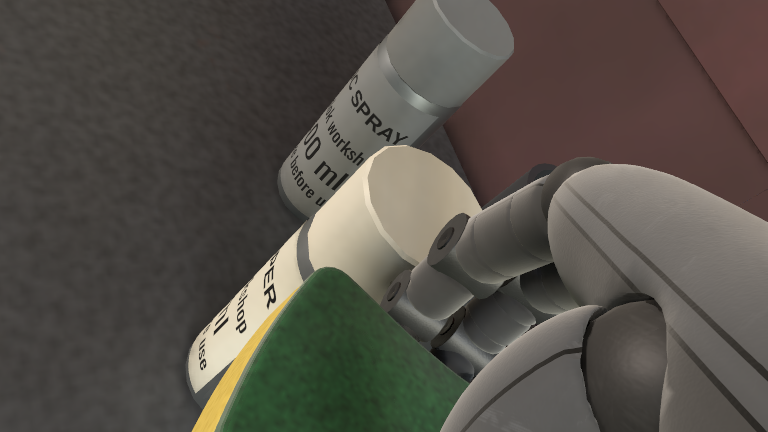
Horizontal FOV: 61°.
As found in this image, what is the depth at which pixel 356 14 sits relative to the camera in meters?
0.689

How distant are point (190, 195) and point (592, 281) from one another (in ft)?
1.265

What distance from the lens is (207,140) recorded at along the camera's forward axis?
0.482 m

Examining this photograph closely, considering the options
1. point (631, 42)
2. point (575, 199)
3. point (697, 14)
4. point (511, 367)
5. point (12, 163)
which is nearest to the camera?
point (511, 367)

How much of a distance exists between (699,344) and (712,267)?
12 millimetres

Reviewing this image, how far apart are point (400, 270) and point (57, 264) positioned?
0.754ft

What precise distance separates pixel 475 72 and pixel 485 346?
225mm

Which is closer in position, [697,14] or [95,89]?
[95,89]

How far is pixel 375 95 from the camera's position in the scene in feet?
1.326

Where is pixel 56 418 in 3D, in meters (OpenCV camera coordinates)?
(-0.167, 0.103, 0.330)

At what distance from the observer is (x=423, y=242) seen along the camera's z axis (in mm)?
252

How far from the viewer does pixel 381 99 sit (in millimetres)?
402

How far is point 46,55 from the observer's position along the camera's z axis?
1.445 ft

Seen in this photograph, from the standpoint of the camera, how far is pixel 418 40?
37.5 cm

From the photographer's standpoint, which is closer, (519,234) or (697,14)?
(519,234)

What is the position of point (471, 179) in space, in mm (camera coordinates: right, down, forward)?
(91, -38, 672)

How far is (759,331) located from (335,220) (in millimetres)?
206

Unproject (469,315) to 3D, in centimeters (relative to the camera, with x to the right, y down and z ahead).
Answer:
(2.6, 3.0, 19.3)

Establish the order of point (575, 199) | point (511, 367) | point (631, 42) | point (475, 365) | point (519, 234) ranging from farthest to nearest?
point (631, 42), point (475, 365), point (519, 234), point (575, 199), point (511, 367)

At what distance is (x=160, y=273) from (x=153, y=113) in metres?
0.129

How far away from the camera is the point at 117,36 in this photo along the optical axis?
48.5 centimetres

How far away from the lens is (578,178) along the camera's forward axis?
0.405ft

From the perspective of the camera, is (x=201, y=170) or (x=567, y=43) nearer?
(x=201, y=170)
